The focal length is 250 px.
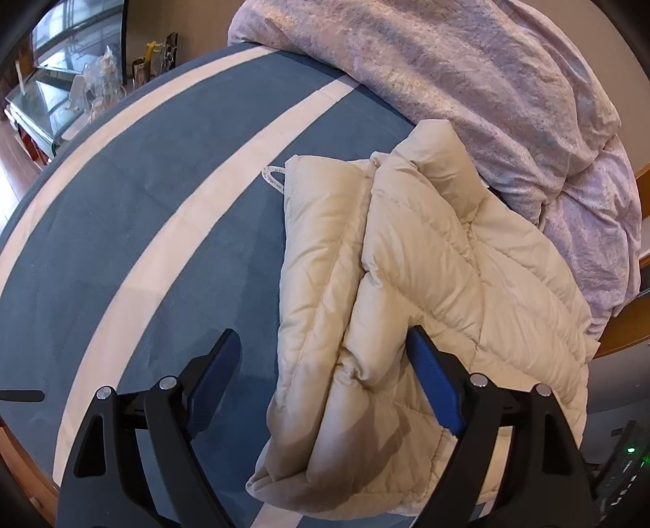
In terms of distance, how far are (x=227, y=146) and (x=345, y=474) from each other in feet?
0.73

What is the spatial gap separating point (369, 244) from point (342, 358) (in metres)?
0.06

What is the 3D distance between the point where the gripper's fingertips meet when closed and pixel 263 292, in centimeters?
4.3

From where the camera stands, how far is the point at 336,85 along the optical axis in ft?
0.90

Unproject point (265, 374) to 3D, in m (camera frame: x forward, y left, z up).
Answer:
(0.129, 0.033, -0.062)

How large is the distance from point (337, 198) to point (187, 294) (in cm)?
10.0

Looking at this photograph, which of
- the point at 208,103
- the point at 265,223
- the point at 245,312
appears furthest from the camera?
the point at 208,103

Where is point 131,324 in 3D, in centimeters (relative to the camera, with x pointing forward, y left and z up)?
(10.8, 11.0, -3.4)

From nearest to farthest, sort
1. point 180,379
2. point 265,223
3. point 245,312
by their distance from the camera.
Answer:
point 180,379
point 245,312
point 265,223

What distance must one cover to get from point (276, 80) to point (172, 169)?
177 millimetres

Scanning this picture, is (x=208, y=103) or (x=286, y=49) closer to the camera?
(x=208, y=103)

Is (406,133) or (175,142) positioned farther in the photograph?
(406,133)

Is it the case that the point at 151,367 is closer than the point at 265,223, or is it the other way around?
the point at 151,367

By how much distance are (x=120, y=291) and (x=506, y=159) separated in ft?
1.58

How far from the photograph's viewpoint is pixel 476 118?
0.28 metres

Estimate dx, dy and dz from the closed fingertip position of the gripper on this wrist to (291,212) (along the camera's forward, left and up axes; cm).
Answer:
(0.8, 1.9, 6.4)

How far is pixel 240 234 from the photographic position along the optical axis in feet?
0.50

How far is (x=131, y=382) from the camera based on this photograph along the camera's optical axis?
97 mm

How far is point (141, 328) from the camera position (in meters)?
0.11

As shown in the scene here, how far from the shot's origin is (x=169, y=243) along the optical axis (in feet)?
0.43

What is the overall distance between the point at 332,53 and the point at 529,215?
0.42 metres

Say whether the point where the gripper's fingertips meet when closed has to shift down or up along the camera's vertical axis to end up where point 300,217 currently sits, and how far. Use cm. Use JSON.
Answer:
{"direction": "up", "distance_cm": 5.9}

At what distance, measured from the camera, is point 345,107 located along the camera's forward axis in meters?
0.26

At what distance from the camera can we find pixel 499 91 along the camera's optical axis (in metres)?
0.23

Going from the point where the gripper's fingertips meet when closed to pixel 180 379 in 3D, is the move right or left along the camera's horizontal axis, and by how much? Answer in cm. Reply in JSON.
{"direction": "left", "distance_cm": 5.2}

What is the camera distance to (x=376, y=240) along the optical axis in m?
0.12

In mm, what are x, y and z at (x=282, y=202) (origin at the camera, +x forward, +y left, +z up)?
(173, 30, 43)
